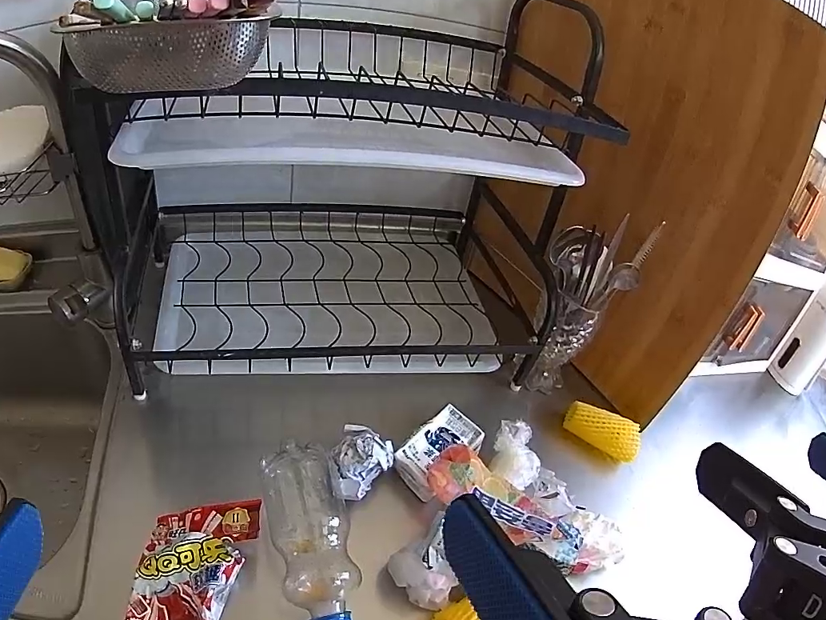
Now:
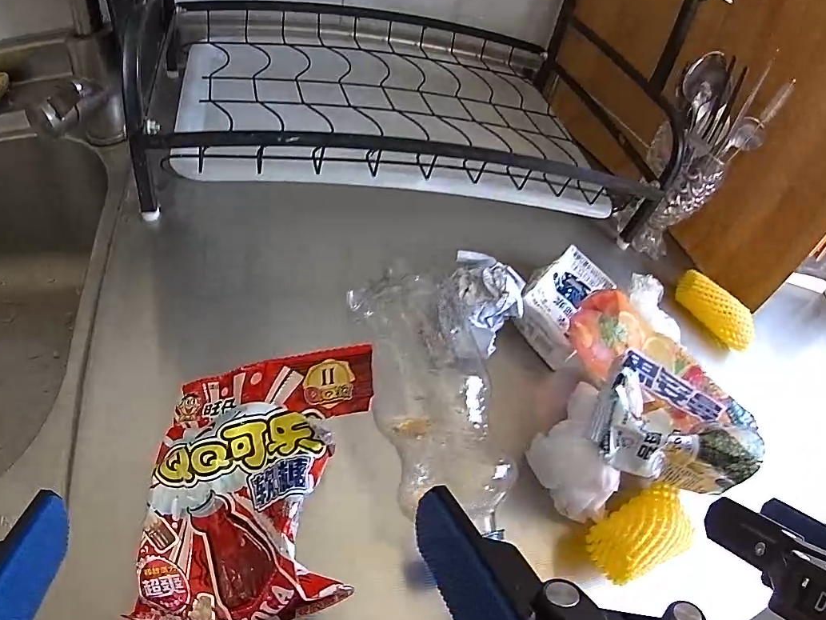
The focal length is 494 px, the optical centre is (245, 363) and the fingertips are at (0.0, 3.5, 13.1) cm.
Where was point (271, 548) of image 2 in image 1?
[200, 615]
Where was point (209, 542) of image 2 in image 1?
[167, 611]
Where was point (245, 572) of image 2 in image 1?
out of view
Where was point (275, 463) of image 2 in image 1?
[204, 567]
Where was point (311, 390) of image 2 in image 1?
[226, 525]
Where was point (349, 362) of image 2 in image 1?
[248, 509]
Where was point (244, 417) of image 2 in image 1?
[188, 540]
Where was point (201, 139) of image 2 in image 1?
[167, 356]
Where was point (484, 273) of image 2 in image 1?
[358, 441]
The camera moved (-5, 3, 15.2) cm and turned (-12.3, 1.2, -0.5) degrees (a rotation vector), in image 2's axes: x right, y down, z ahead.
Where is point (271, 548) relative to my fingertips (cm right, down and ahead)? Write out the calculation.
Same point in image 1: (200, 615)
Lens distortion: too large to triangulate
Depth ≈ 18.7 cm
Right of the camera ≈ 1.0 cm
Down from the camera ≈ 7.4 cm
Offset = (right, down, depth) - fingertips = (1.0, 7.4, 18.7) - (0.0, 3.5, 13.1) = (1.0, 3.9, 5.6) cm
If I closed now, would that point be between the fingertips? no
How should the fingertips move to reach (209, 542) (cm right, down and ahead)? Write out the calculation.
Same point in image 1: (167, 611)
Lens distortion: too large to triangulate
Depth ≈ 20.3 cm
Right of the camera ≈ -1.6 cm
Down from the camera ≈ 7.7 cm
Offset = (right, down, depth) - fingertips = (-1.6, 7.7, 20.3) - (0.0, 3.5, 13.1) = (-1.6, 4.2, 7.2) cm
If I closed now, would that point be between the fingertips? no
